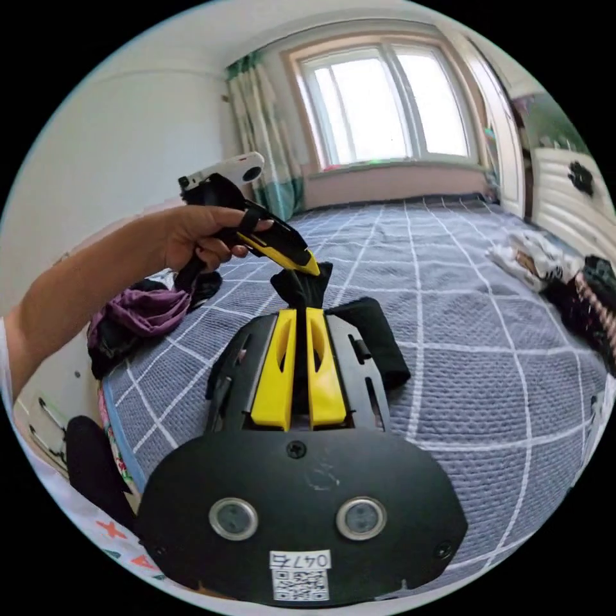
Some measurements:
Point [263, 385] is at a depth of 7.1 cm.
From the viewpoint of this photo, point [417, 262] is 48.4 cm away.
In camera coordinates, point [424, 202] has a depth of 122.1 cm.
